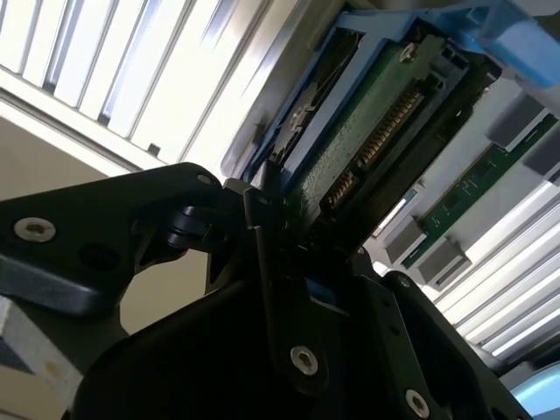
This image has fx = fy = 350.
Input: Out of point column 464, row 204 and point column 435, row 59, which one is the farther away?
Output: point column 464, row 204
Input: Find the distance between point column 402, row 59 and the camera.
Output: approximately 3.9 in
Input: quick q: point column 346, row 310 farther from cam than point column 57, row 299?
Output: yes
Input: Estimate depth: point column 453, row 194.
Output: approximately 9.8 in
Input: Between point column 57, row 299 and point column 453, row 194, what's the distance?
Output: approximately 9.9 in
Input: Tell me how far into the scene point column 418, row 54 sits, measured from the camera.
Output: approximately 3.7 in
